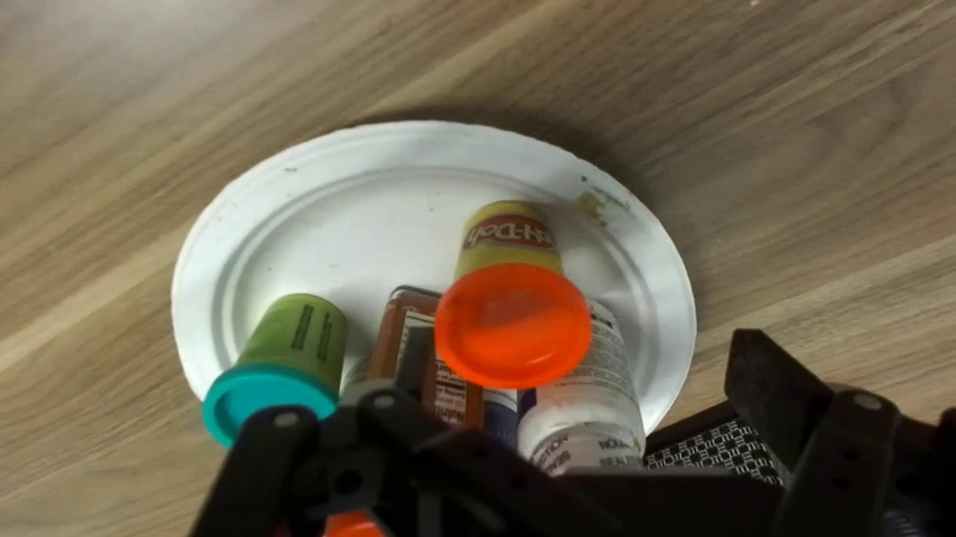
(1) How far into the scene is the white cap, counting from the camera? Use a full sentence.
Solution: In camera coordinates, the white cap has a depth of 177 mm.
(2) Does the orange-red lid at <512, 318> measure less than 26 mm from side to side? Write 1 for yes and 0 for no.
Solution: 0
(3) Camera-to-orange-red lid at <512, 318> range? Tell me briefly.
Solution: The orange-red lid at <512, 318> sits 175 mm from the camera.
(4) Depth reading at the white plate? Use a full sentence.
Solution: The white plate appears at a camera distance of 217 mm.
